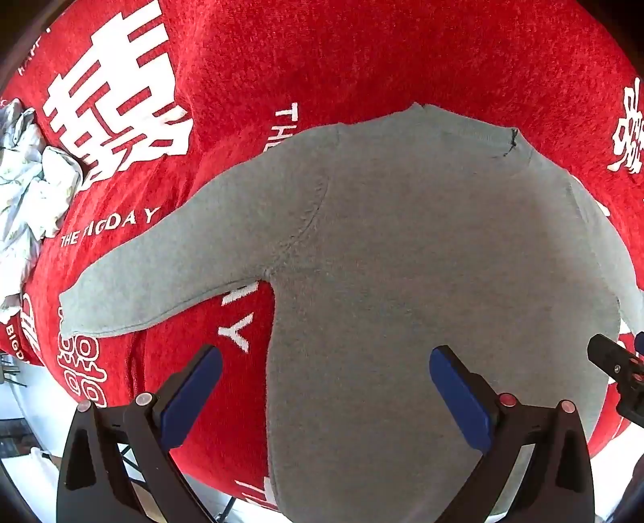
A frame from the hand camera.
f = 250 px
1. How far apart are the spot at <284, 200> and the spot at <341, 164> in real space, point to point?
2.5 inches.
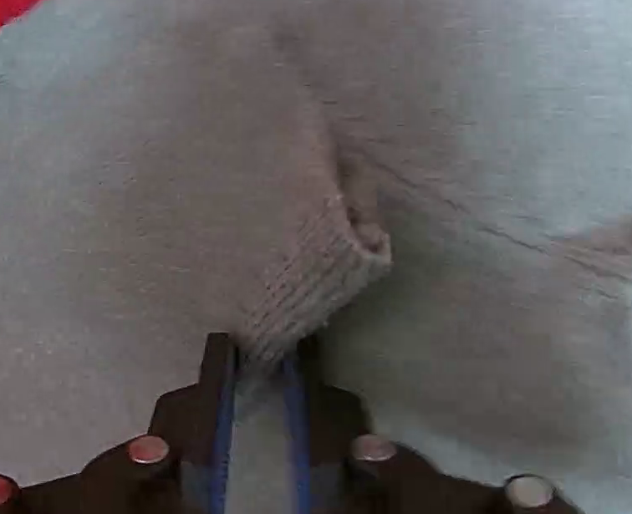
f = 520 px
2. How far apart are the spot at <313, 440> and the spot at <613, 459> in real space, point to point?
3.0 inches.
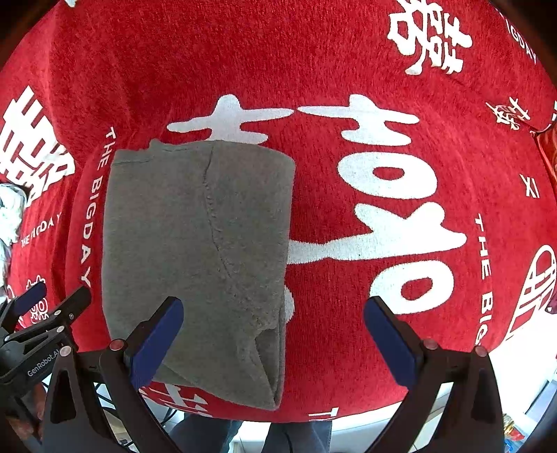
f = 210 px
3. How far apart are the spot at <237, 265> and the spot at <418, 208> in real space, point to point?
8.8 inches.
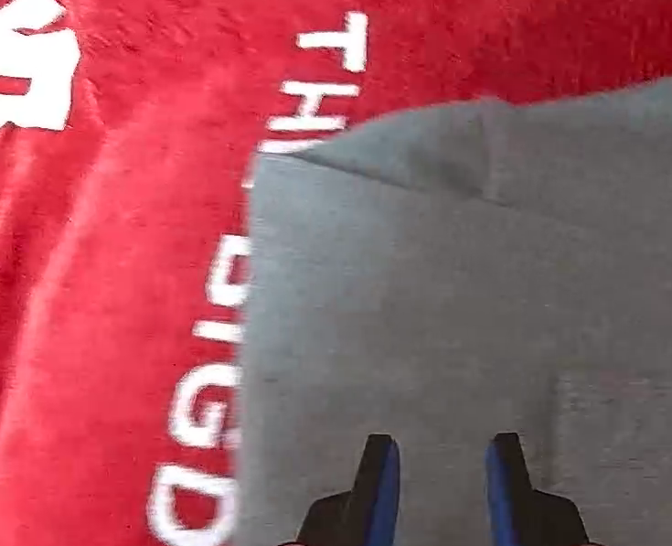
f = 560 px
4. How far apart are the spot at <641, 10> and the spot at <279, 520> in real space, point to point?
8.7 inches.
